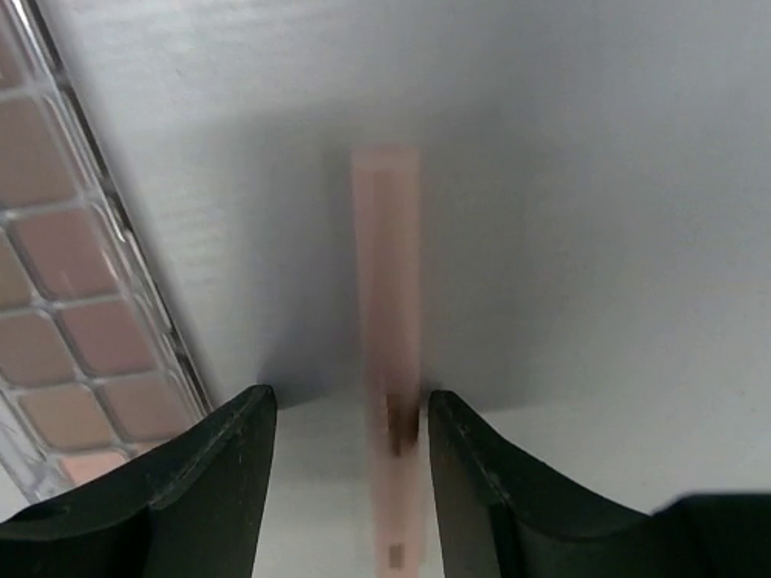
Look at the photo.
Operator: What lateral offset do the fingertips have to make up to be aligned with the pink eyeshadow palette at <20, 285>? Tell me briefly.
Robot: Close to 7.0cm to the left.
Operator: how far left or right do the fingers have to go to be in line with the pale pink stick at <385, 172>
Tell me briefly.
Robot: Roughly 0.8cm to the right.
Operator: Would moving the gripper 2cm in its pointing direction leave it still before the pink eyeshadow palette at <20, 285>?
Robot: No.
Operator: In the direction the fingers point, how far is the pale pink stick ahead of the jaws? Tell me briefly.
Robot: Roughly 1.5cm.
